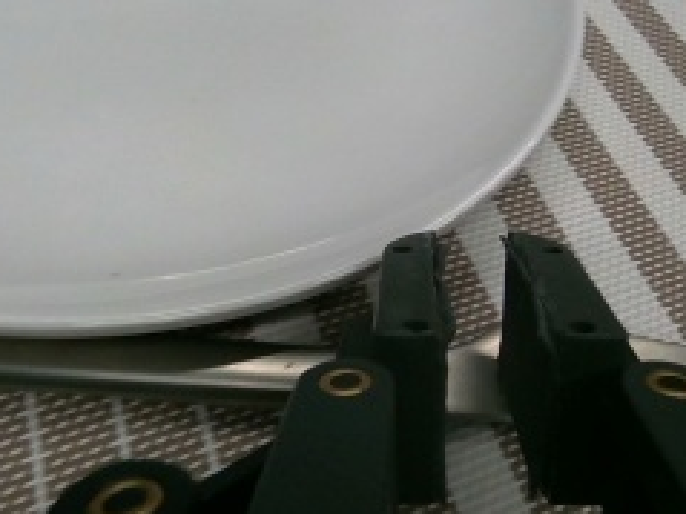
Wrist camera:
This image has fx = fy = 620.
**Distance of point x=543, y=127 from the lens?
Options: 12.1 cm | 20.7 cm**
12.1 cm

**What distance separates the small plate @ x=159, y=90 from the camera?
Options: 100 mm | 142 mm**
142 mm

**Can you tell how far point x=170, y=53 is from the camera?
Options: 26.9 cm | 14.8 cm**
14.8 cm

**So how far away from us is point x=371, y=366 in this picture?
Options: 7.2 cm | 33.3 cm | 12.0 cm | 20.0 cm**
7.2 cm

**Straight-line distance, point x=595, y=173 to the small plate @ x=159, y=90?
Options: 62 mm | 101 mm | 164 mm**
101 mm

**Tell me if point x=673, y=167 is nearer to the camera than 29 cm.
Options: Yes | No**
Yes

